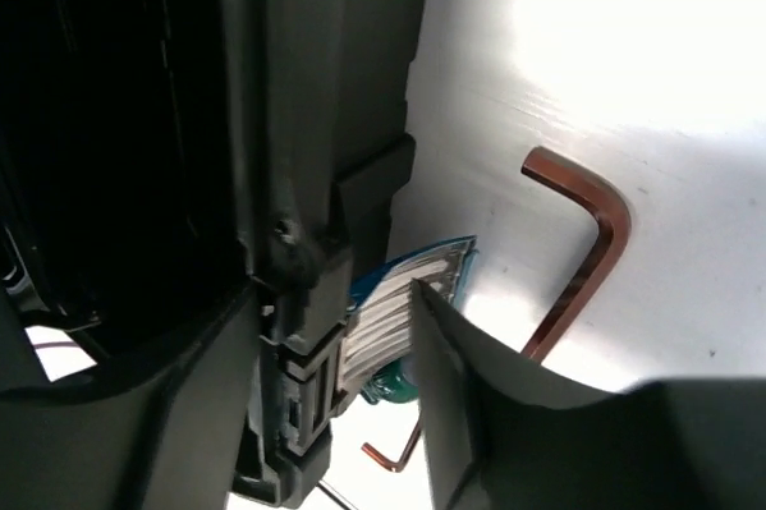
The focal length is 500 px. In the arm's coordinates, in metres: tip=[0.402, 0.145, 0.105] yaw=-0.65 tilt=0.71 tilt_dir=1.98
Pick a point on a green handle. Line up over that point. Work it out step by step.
Green handle: at (395, 386)
Spot straight below the gripper: (476, 178)
Gap right in the image: about -0.019 m
Gap up in the image: about -0.121 m
Image right, in the arm's axes = (cos(yaw), sin(yaw)) = (cos(-0.65), sin(-0.65)) = (0.796, -0.605)
Image up, in the arm's axes = (-sin(yaw), cos(yaw)) = (0.605, 0.796)
Move = gap right * image right + gap up * image up = -0.019 * (0.796, -0.605) + (-0.121) * (0.605, 0.796) = (-0.088, -0.085) m
New position = tip + move = (0.402, 0.145) + (-0.088, -0.085) = (0.314, 0.060) m
Distance to move = sqrt((-0.088)^2 + (-0.085)^2) = 0.122 m
Lined up to begin with (within 0.02 m)? 0.122 >= 0.02, so no
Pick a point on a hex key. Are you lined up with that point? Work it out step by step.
Hex key: at (604, 257)
Spot straight below the gripper: (476, 178)
Gap right in the image: about 0.057 m
Gap up in the image: about -0.014 m
Image right, in the arm's axes = (cos(yaw), sin(yaw)) = (cos(-0.65), sin(-0.65)) = (0.796, -0.605)
Image up, in the arm's axes = (-sin(yaw), cos(yaw)) = (0.605, 0.796)
Move = gap right * image right + gap up * image up = 0.057 * (0.796, -0.605) + (-0.014) * (0.605, 0.796) = (0.037, -0.046) m
New position = tip + move = (0.402, 0.145) + (0.037, -0.046) = (0.439, 0.099) m
Distance to move = sqrt(0.037^2 + (-0.046)^2) = 0.059 m
Lined up (within 0.02 m)? 0.059 >= 0.02, so no
